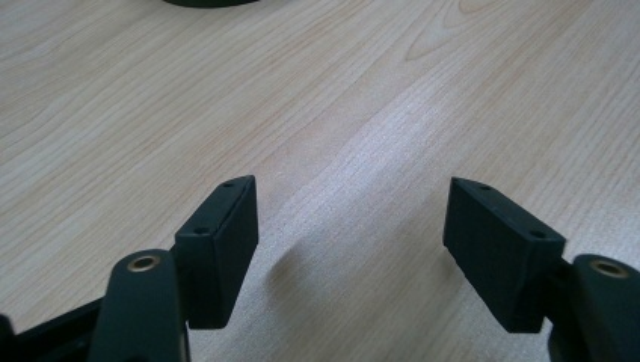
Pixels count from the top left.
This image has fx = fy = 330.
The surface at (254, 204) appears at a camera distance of 9.8 centimetres.
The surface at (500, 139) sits 12.9 centimetres from the camera.
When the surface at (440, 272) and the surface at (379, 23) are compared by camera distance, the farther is the surface at (379, 23).
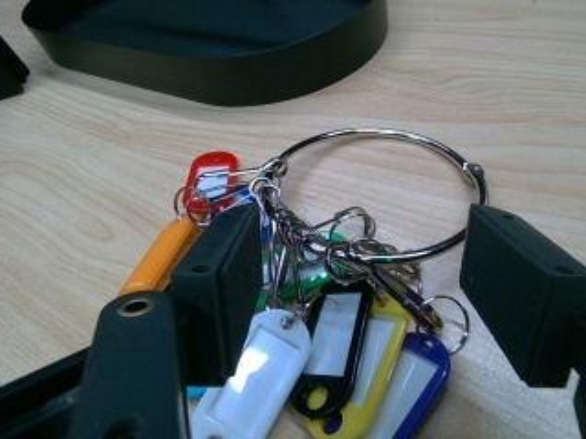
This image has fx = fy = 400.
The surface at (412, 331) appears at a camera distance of 11.9 centimetres.
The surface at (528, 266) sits 7.1 centimetres from the camera.
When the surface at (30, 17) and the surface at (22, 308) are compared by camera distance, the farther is the surface at (30, 17).
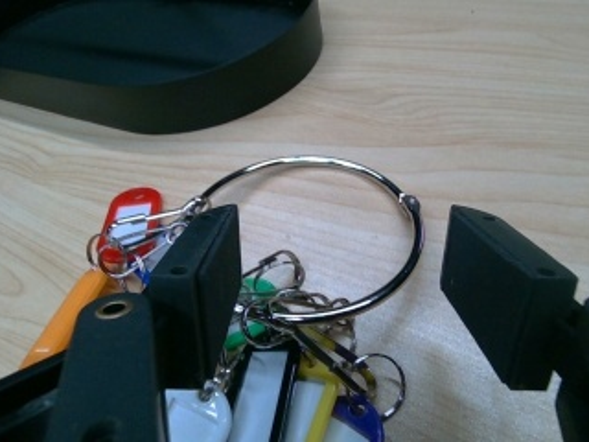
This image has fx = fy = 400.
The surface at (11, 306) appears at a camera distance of 15.9 centimetres.
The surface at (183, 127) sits 20.8 centimetres from the camera.
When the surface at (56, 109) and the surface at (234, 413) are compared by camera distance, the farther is the surface at (56, 109).
